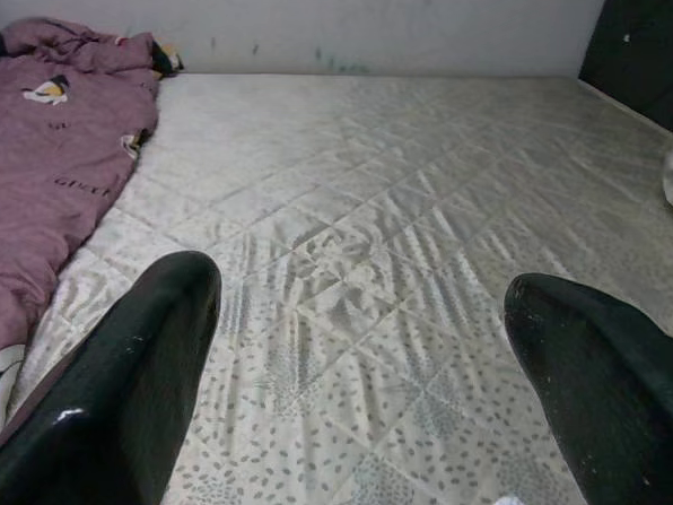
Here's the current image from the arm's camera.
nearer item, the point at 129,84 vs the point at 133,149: point at 133,149
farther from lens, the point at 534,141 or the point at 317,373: point at 534,141
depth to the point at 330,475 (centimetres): 42.8
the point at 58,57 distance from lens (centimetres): 114.1
